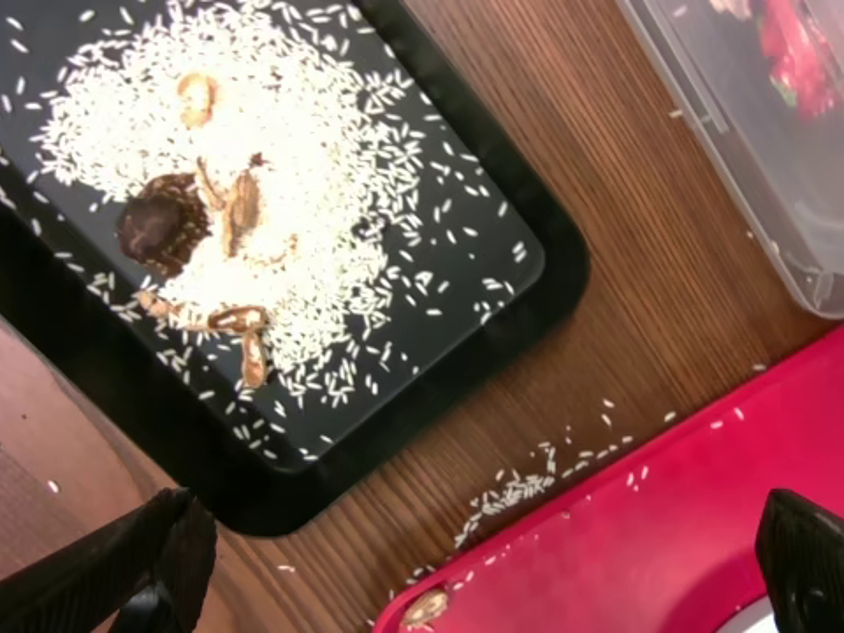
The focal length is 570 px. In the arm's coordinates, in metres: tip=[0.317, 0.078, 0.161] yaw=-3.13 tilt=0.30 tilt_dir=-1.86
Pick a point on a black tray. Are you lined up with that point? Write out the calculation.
Black tray: pixel (264, 494)
Where the gripper would land: (450, 327)
Error right in the image ~ -0.084 m
Error up in the image ~ -0.074 m
Image right, in the arm's axes = (cos(yaw), sin(yaw)) = (cos(-3.13), sin(-3.13)) = (-1.000, -0.012)
Image up, in the arm's axes = (-sin(yaw), cos(yaw)) = (0.012, -1.000)
Move = error right * image right + error up * image up = -0.084 * (-1.000, -0.012) + (-0.074) * (0.012, -1.000) = (0.083, 0.075) m
Goal = tip + move = (0.317, 0.078) + (0.083, 0.075) = (0.400, 0.153) m
Length of the move = sqrt(0.083**2 + 0.075**2) = 0.112 m
Lined up (within 0.02 m)? 0.112 >= 0.02, so no
